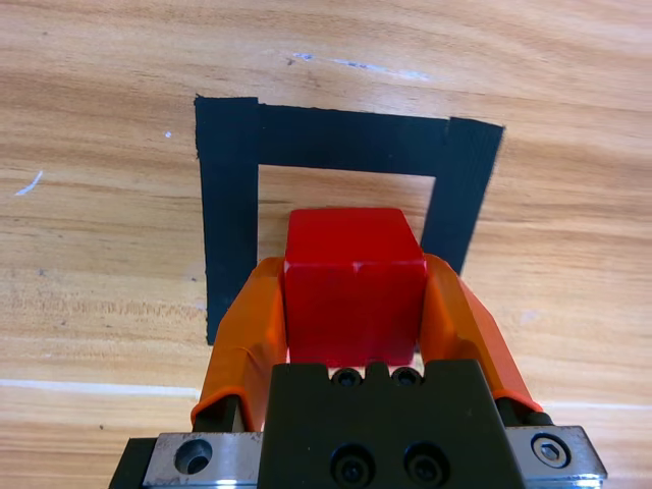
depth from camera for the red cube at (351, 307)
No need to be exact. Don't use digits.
twelve centimetres
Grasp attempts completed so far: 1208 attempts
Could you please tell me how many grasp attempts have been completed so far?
1208 attempts
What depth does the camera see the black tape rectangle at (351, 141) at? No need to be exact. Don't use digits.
thirteen centimetres
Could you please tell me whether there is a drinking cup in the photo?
No, there is no drinking cup in view.
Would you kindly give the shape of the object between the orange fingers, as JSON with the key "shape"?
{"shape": "cube"}
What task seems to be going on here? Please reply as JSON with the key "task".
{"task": "using the gripper to place a red block in, or pick it up from, an area outlined with dark tape"}
